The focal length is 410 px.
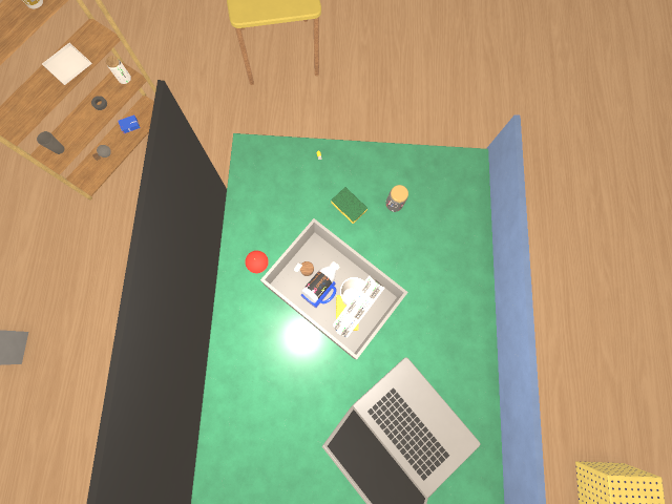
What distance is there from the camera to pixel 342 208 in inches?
56.27

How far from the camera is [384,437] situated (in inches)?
50.26

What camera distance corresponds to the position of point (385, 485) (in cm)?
115.7

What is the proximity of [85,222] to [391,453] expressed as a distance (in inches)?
74.20

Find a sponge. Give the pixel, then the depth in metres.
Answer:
(349, 205), 1.433 metres

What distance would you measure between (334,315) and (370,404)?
11.91 inches

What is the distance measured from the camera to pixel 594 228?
2.245 meters

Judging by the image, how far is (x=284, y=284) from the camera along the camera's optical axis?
1.384 m

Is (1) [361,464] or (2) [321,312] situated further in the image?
(2) [321,312]

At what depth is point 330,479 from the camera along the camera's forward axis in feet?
4.114

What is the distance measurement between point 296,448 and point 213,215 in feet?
3.504

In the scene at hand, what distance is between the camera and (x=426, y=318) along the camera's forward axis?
1.379m

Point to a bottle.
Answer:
(320, 282)

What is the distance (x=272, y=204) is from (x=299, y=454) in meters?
0.823

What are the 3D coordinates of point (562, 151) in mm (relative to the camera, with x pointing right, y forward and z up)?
(1295, 2345, 574)

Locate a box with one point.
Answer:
(358, 307)

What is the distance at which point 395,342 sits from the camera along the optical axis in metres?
1.357

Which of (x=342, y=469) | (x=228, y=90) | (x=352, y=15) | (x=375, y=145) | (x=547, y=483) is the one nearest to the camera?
(x=342, y=469)

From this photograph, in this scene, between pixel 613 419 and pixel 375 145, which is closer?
pixel 375 145

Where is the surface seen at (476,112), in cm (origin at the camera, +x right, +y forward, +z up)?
(81.5, 238.1, 80.9)

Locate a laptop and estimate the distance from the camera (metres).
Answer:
(399, 440), 1.275 metres
